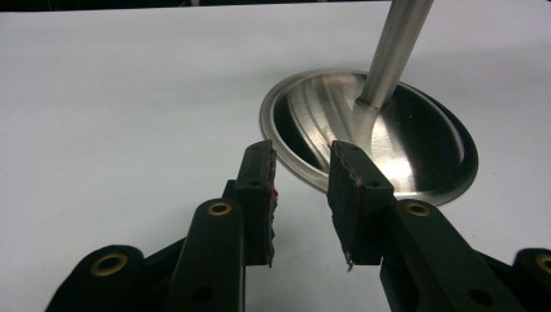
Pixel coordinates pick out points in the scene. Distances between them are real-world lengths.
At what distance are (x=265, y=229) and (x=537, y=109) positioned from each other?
10.95 inches

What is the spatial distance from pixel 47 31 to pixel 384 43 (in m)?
0.295

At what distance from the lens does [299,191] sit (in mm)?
154

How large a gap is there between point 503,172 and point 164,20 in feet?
1.082

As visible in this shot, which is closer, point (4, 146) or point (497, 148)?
point (4, 146)

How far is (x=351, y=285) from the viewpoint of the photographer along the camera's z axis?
12.0 centimetres

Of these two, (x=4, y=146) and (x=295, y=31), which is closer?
(x=4, y=146)

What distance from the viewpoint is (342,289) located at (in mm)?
119

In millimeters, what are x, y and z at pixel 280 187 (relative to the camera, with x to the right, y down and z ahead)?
(2, 17, 154)

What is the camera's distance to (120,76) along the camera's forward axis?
219 mm

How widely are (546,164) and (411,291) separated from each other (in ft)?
0.638

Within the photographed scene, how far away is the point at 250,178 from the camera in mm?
76

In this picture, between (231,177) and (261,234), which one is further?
(231,177)

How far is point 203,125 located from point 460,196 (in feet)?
0.529

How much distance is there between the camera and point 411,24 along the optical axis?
0.477 ft

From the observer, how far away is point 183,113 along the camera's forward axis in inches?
7.61

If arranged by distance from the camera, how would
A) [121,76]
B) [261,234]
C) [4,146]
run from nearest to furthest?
[261,234], [4,146], [121,76]

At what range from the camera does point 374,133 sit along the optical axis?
0.185 metres

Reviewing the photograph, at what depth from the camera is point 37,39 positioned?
0.248 meters

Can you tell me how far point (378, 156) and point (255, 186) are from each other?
12.0cm

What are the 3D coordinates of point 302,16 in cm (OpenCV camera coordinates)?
(3.2, -17.1, 34.4)

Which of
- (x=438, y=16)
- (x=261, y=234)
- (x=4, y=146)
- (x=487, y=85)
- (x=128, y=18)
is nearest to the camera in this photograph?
(x=261, y=234)

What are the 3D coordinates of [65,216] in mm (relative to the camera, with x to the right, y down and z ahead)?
(-99, 28, 132)
